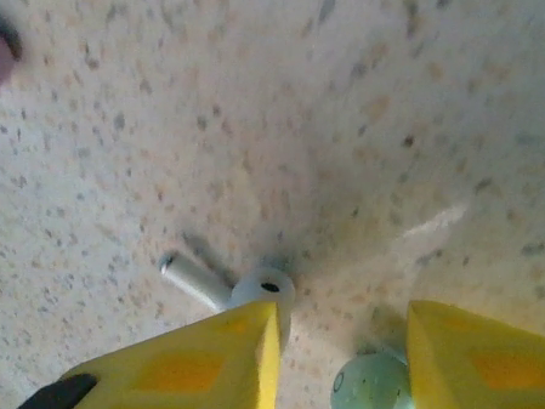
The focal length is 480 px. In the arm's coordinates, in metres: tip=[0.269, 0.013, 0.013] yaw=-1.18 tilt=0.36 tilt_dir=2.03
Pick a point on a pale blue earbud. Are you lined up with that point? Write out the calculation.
Pale blue earbud: at (373, 393)
Spot straight below the gripper: (352, 303)
Error right in the picture ≈ 0.007 m
Error up in the picture ≈ -0.015 m
Picture right, in the arm's axes = (cos(yaw), sin(yaw)) = (cos(-1.18), sin(-1.18)) = (0.381, -0.925)
Picture up, in the arm's axes = (-sin(yaw), cos(yaw)) = (0.925, 0.381)
Move = error right · picture right + error up · picture up = 0.007 · (0.381, -0.925) + (-0.015) · (0.925, 0.381) = (-0.011, -0.012) m
New position = tip + move = (0.269, 0.013) + (-0.011, -0.012) = (0.258, 0.001) m
Length of the move = √((-0.011)² + (-0.012)²) = 0.016 m
Lined up (within 0.02 m)? 0.016 < 0.02, so yes
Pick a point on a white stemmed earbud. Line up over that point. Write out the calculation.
White stemmed earbud: at (247, 290)
Spot straight below the gripper: (352, 303)
Error right in the picture ≈ -0.020 m
Error up in the picture ≈ 0.003 m
Picture right, in the arm's axes = (cos(yaw), sin(yaw)) = (cos(-1.18), sin(-1.18)) = (0.381, -0.925)
Picture up, in the arm's axes = (-sin(yaw), cos(yaw)) = (0.925, 0.381)
Move = error right · picture right + error up · picture up = -0.020 · (0.381, -0.925) + 0.003 · (0.925, 0.381) = (-0.005, 0.020) m
New position = tip + move = (0.269, 0.013) + (-0.005, 0.020) = (0.264, 0.033) m
Length of the move = √((-0.005)² + 0.020²) = 0.021 m
Lined up before moving (within 0.02 m)? 0.021 ≥ 0.02, so no
